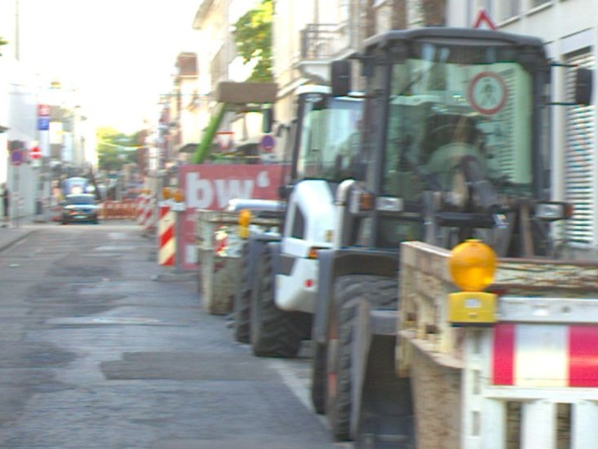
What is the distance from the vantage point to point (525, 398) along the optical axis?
1118 cm

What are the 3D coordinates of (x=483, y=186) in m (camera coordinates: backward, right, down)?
(-18.08, 1.19, -0.24)

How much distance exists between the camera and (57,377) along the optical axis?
71.8ft

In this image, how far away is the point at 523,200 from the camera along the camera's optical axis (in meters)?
16.9

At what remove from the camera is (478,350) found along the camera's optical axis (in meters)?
12.1

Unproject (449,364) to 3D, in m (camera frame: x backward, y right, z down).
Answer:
(-13.82, 0.74, 0.68)

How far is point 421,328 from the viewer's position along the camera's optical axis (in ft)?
50.9

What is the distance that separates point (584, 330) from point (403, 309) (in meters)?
4.37

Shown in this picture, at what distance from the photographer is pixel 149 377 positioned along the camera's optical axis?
72.1 ft

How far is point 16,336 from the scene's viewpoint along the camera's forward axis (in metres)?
27.4

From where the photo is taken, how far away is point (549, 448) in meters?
11.7

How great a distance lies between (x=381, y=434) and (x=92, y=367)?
7464 millimetres

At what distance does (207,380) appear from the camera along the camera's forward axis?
2171cm

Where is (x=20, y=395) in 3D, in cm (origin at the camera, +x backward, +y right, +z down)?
(-2009, -199, 121)
